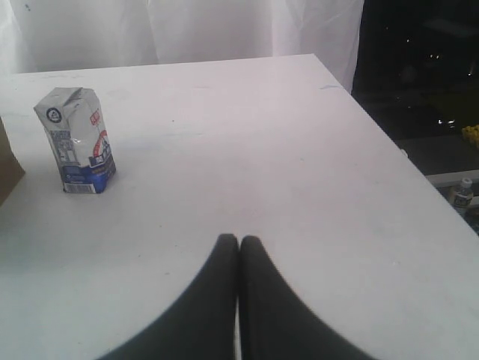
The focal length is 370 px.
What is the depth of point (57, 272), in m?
0.316
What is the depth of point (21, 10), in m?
0.694
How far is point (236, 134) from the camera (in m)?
0.485
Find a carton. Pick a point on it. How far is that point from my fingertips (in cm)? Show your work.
Where the fingertips would meet: pixel (237, 260), depth ≈ 12.0 cm
Carton: pixel (75, 142), depth ≈ 36.4 cm
Ahead = object depth − fingertip depth = 36.4 − 12.0 = 24.4 cm
Right of the fingertips ≈ -16.0 cm
Down from the fingertips ≈ -5.1 cm
Straight-line distance = √(ahead² + right² + down²) = √(24.4² + (-16.0)² + (-5.1)²) = 29.6 cm
